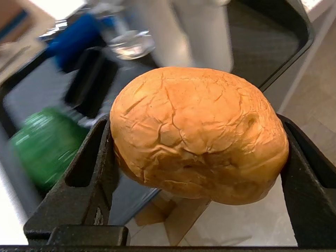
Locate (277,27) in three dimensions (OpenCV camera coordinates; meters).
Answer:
(0.147, -0.132, 0.292)

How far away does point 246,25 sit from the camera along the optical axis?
1.001ft

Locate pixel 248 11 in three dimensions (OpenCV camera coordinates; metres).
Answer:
(0.114, -0.162, 0.312)

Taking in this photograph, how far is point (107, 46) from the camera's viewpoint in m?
0.36

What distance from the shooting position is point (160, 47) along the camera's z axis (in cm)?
28.1

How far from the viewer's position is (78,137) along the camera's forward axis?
26.9 cm

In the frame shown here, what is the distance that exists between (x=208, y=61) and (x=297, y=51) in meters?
0.12

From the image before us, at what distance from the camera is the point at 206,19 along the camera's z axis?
22.0 centimetres

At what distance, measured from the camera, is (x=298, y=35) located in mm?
278

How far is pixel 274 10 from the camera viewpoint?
28.8 centimetres

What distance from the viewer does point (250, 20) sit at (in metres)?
0.30

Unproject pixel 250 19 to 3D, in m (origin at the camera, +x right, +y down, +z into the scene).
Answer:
(0.115, -0.148, 0.306)

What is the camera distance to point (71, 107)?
31.5cm
